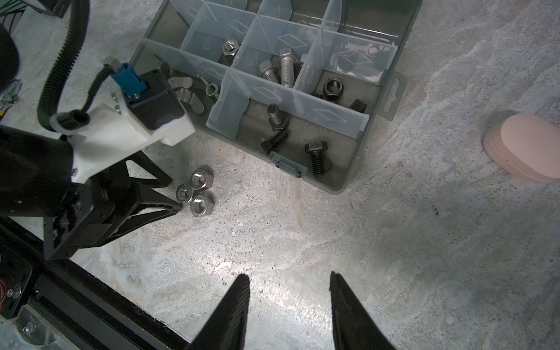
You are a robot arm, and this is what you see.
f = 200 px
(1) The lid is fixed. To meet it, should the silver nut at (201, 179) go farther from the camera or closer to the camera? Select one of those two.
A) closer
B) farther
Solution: A
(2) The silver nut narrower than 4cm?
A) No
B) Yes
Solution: B
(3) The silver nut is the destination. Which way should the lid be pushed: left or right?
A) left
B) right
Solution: A
